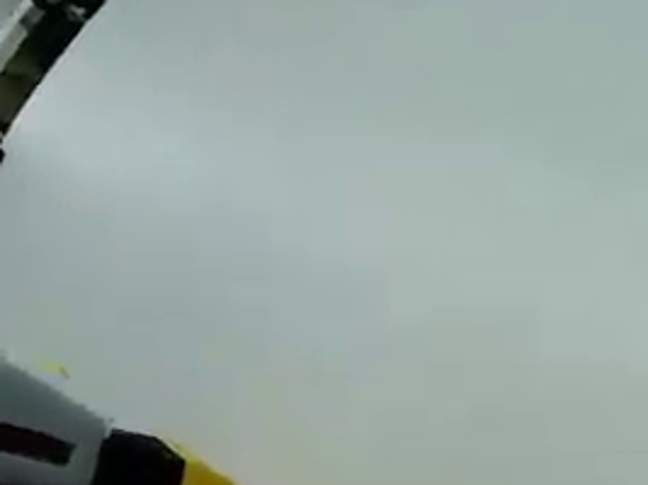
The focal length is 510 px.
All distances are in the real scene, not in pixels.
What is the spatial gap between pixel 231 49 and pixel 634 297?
27.9cm

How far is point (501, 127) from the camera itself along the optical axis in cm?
18.0

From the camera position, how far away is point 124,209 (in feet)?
0.936

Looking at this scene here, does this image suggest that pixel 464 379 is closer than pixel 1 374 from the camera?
No

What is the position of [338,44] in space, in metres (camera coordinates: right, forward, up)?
(0.005, 0.257, 0.106)

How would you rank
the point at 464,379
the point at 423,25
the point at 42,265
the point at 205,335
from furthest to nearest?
the point at 42,265 > the point at 423,25 > the point at 205,335 > the point at 464,379

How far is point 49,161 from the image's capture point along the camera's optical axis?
413mm

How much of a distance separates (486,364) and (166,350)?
13.6 cm

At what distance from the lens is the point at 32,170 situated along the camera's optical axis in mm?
432

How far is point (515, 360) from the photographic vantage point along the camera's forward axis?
0.443ft

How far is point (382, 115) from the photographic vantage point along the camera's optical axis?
21.2cm

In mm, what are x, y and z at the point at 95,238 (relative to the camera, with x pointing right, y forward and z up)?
(-137, 291, 10)

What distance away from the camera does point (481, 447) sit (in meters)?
0.127

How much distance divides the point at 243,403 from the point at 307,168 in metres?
0.100

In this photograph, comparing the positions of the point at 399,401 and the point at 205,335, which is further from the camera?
the point at 205,335

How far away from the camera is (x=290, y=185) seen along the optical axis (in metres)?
0.218

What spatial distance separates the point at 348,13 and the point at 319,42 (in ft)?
0.084

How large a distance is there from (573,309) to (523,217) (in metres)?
0.036

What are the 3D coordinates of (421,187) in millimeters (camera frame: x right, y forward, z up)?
(34, 183, 20)

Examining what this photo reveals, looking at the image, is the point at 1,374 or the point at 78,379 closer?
the point at 1,374

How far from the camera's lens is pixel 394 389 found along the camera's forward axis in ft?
0.490

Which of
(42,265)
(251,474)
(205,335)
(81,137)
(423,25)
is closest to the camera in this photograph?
(251,474)

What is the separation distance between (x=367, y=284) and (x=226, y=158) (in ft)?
0.382
